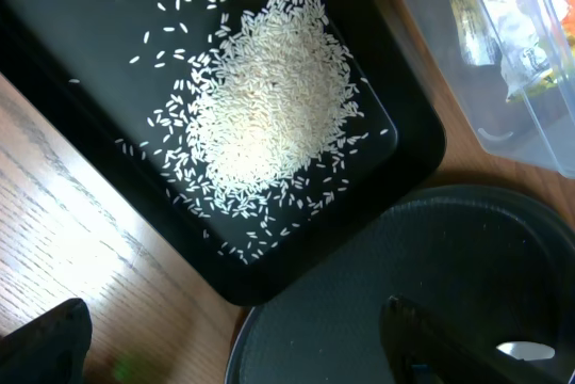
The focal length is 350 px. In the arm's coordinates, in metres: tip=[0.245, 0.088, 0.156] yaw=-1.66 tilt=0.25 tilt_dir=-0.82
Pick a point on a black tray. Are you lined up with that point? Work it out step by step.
Black tray: pixel (48, 41)
Spot straight below the gripper: (200, 177)
Error right in the image ≈ -0.093 m
Error up in the image ≈ 0.090 m
Image right, in the arm's axes = (cos(yaw), sin(yaw)) = (cos(-1.66), sin(-1.66)) = (-0.089, -0.996)
Image up, in the arm's axes = (-sin(yaw), cos(yaw)) = (0.996, -0.089)
Move = error right × image right + error up × image up = -0.093 × (-0.089, -0.996) + 0.090 × (0.996, -0.089) = (0.098, 0.085) m
New position = tip + move = (0.245, 0.088) + (0.098, 0.085) = (0.343, 0.173) m
Length of the move = √(0.098² + 0.085²) = 0.130 m
Lined up (within 0.02 m)? 0.130 ≥ 0.02, so no
